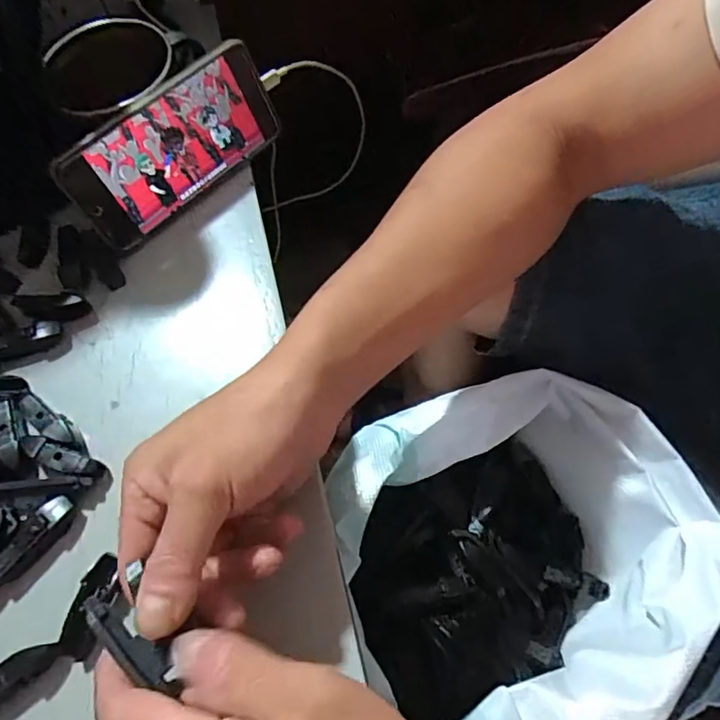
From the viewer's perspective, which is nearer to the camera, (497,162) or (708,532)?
(497,162)

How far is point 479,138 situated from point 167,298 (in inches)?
9.20

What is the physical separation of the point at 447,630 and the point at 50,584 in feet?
0.993

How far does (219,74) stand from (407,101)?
18.7cm

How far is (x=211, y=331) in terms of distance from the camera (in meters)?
0.382

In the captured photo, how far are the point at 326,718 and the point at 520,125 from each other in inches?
12.57

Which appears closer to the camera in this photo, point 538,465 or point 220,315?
point 220,315

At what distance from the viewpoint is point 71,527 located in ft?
1.060

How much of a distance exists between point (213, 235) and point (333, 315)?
0.166 meters

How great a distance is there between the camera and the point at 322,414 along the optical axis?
0.284 meters

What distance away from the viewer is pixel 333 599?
0.298m

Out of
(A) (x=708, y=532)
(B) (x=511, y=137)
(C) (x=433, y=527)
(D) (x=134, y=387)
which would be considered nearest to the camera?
(B) (x=511, y=137)

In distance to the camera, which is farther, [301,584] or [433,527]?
[433,527]

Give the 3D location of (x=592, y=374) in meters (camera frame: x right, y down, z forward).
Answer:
(0.184, 0.011, 0.436)

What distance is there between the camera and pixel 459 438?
44.5cm

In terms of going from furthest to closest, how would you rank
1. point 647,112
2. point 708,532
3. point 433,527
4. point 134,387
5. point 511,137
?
point 433,527
point 708,532
point 134,387
point 511,137
point 647,112

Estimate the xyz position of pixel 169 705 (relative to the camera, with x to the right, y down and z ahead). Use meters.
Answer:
(-0.072, 0.130, 0.208)

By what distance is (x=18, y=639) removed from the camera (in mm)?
298

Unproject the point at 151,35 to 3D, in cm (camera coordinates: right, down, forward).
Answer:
(-15.0, -23.3, 39.5)

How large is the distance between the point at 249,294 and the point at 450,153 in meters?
0.165

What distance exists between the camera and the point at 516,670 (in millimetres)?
454

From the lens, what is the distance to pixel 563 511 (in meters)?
0.509

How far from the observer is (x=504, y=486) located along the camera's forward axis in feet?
1.697
